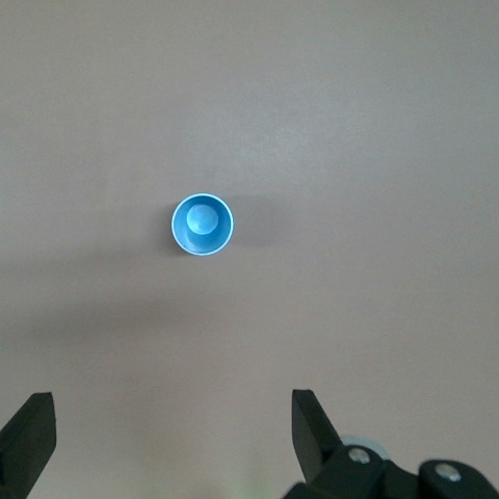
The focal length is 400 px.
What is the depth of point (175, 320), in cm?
64.4
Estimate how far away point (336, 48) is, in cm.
57.0
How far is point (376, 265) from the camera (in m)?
0.620
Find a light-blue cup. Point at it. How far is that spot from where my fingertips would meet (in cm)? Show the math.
Where the fingertips would meet: at (173, 397), depth ~ 16.4 cm
Light-blue cup: at (203, 220), depth ~ 61.3 cm
Ahead = object depth - fingertip depth = 61.3 - 16.4 = 44.9 cm
Right of the fingertips ~ 1.5 cm
Down from the fingertips ~ -10.6 cm
Straight-line distance = sqrt(ahead**2 + right**2 + down**2) = sqrt(44.9**2 + 1.5**2 + (-10.6)**2) = 46.2 cm
